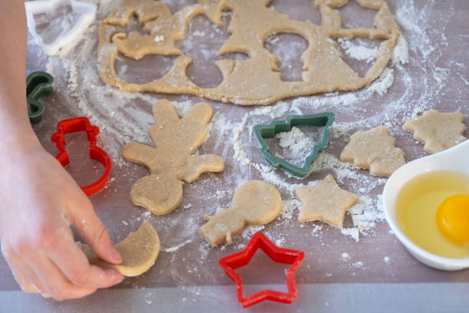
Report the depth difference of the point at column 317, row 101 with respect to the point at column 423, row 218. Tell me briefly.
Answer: It's 3.7 inches farther away.
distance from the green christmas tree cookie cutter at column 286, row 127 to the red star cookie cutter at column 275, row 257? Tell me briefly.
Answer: My estimate is 4.7 inches.
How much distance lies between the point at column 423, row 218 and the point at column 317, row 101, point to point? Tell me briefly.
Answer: Roughly 5.9 inches in a straight line.
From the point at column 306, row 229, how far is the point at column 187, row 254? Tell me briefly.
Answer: About 3.6 inches apart.
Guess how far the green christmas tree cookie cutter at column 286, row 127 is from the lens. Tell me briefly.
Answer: That's 24.5 inches.
